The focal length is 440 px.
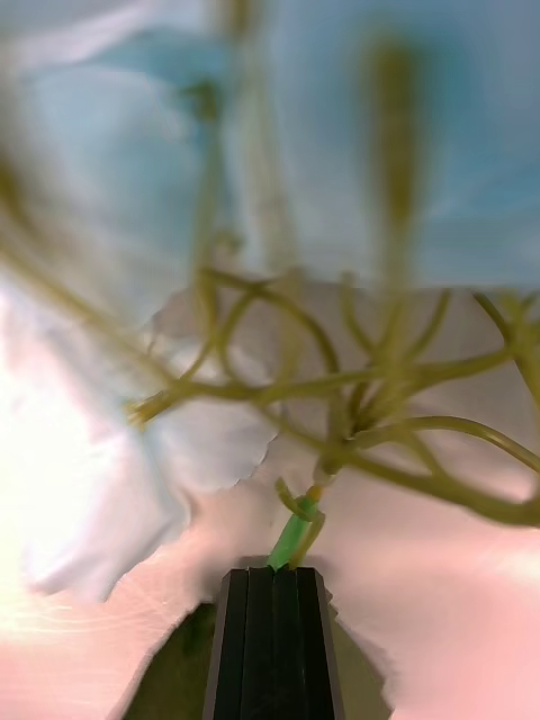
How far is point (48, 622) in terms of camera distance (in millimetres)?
117

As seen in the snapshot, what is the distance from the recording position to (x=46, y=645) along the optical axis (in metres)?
0.120

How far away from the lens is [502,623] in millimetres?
111

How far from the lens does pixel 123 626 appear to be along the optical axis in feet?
0.382

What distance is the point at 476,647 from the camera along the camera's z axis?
0.114 meters

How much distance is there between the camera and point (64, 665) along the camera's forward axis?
0.123 meters

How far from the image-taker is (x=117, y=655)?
121mm
